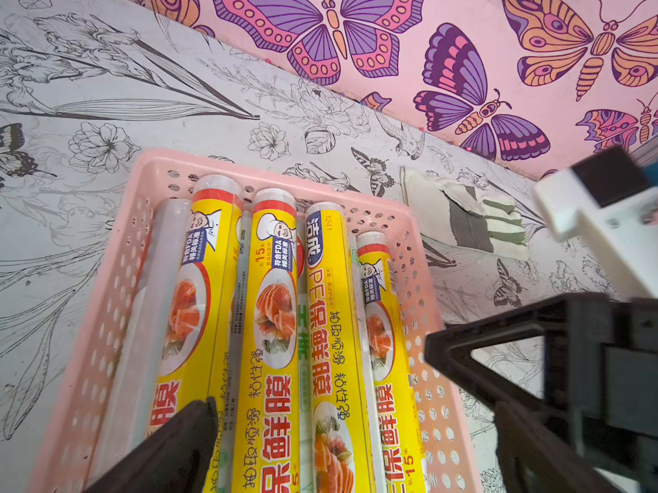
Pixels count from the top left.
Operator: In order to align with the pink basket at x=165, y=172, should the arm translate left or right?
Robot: Left.
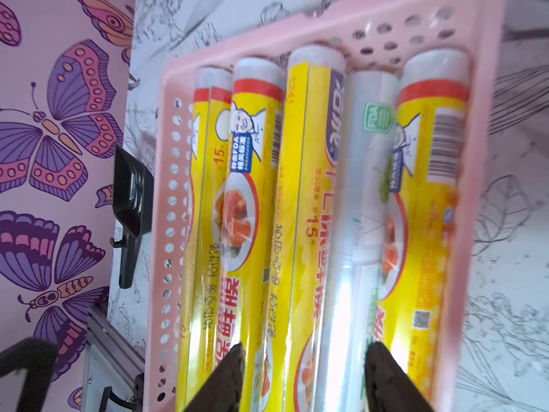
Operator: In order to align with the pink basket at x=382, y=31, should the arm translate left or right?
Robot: Right.
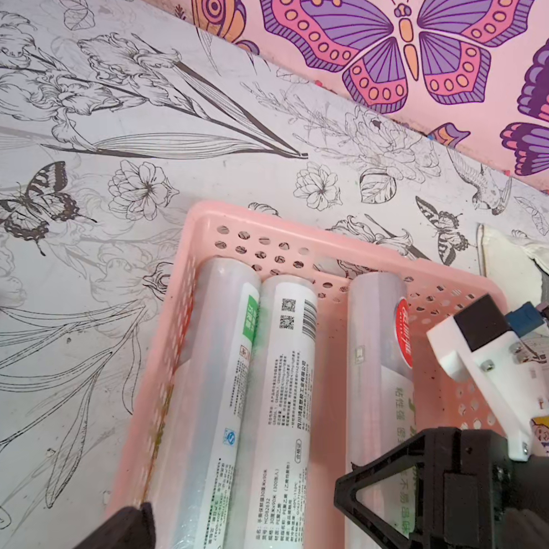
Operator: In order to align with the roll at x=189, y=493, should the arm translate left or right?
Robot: Left.
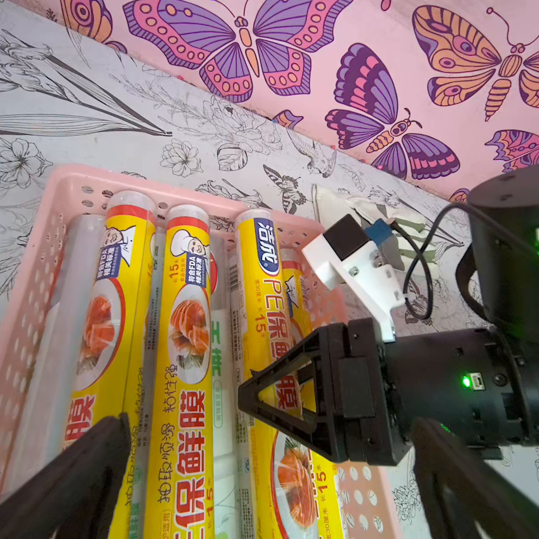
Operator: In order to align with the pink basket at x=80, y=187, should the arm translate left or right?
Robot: Left.
